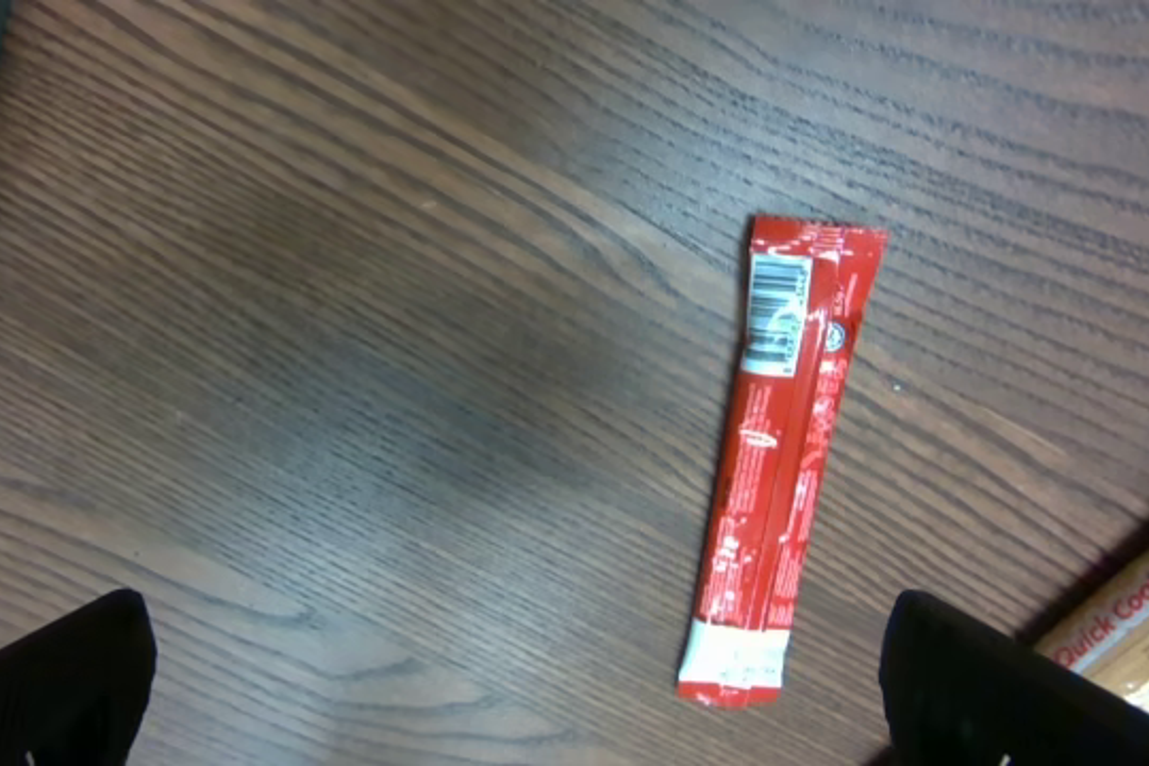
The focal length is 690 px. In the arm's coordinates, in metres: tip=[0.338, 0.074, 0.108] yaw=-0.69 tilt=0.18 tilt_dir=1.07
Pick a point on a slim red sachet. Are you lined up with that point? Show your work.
Slim red sachet: pixel (813, 258)
Going straight down, the gripper lands at: (519, 392)
Gap right in the image ≈ 0.080 m
Gap up in the image ≈ 0.041 m
Image right, in the arm's axes = (cos(yaw), sin(yaw)) = (cos(-0.69), sin(-0.69)) = (0.771, -0.637)
Image up, in the arm's axes = (-sin(yaw), cos(yaw)) = (0.637, 0.771)
Move = gap right × image right + gap up × image up = 0.080 × (0.771, -0.637) + 0.041 × (0.637, 0.771) = (0.088, -0.019) m
Target = tip + move = (0.338, 0.074) + (0.088, -0.019) = (0.426, 0.055) m
Length of the move = √(0.088² + (-0.019)²) = 0.090 m
Lined up (within 0.02 m)? 0.090 ≥ 0.02, so no
